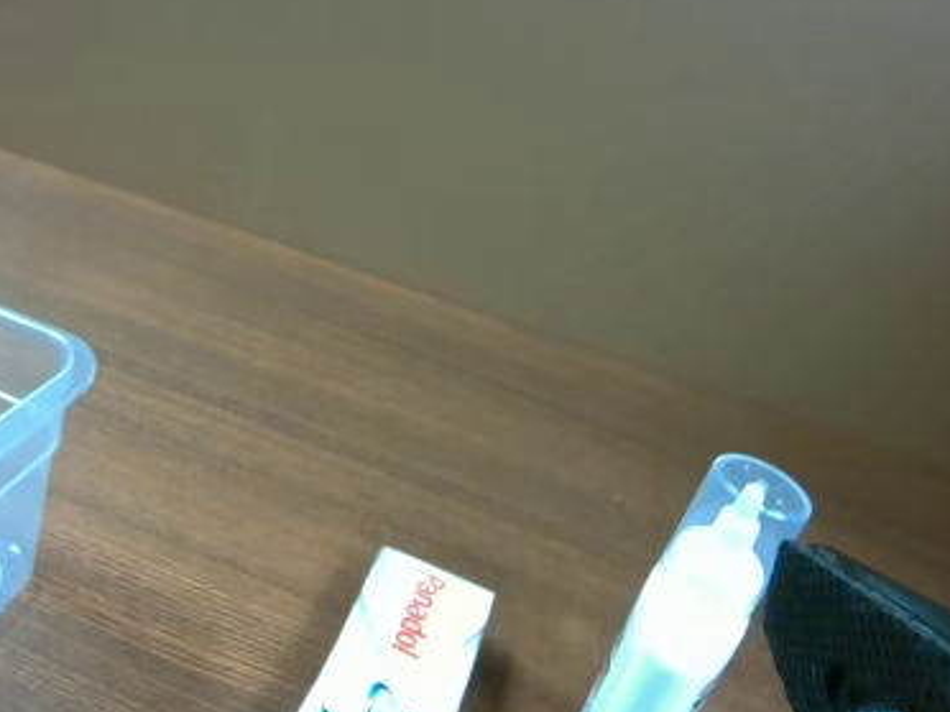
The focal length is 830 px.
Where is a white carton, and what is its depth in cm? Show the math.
Position in the image: (392, 677)
Opposite edges: (339, 642), (461, 694)
Size in pixels = √((461 - 339)² + (694 - 642)²) = 133 px
True size ≈ 4.6 cm
Depth = focal length · true size / size in pixels = 830 · 4.6 / 133 = 28.7 cm
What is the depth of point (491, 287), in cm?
62.9
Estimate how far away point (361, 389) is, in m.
0.501
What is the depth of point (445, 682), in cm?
29.0
